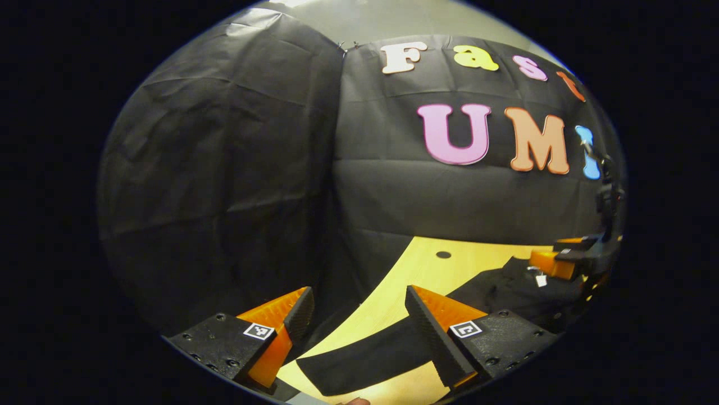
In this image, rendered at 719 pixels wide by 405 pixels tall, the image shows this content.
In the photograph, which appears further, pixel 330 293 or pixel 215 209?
pixel 330 293

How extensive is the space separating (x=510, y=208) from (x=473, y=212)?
16.9cm

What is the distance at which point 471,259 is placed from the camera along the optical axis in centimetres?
46.4

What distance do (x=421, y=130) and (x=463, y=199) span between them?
14.03 inches

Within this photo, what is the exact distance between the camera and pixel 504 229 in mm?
532

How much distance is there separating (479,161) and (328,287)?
904 mm

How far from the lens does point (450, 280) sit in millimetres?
373

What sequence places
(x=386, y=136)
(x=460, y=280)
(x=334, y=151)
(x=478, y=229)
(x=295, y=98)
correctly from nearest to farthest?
(x=460, y=280)
(x=295, y=98)
(x=478, y=229)
(x=386, y=136)
(x=334, y=151)

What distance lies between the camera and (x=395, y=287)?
37.5 centimetres

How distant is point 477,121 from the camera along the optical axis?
1.665 ft

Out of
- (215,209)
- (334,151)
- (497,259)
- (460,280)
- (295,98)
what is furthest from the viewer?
(334,151)

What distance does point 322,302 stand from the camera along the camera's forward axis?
711mm

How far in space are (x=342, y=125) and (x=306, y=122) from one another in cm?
28.0

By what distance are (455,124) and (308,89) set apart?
59.8 centimetres

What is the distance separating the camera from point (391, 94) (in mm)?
662

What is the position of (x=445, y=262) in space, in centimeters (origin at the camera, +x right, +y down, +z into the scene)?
(26.1, 20.0, 47.3)

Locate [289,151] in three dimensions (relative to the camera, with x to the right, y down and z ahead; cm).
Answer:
(-21.9, -18.6, 49.9)

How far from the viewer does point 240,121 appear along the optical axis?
0.32 metres

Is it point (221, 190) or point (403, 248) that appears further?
point (403, 248)

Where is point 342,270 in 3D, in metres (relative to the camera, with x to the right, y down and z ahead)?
(-0.087, 0.379, 0.846)

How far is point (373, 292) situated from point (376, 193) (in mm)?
492

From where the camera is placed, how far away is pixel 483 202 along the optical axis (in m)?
0.56

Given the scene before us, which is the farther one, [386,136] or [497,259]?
[386,136]
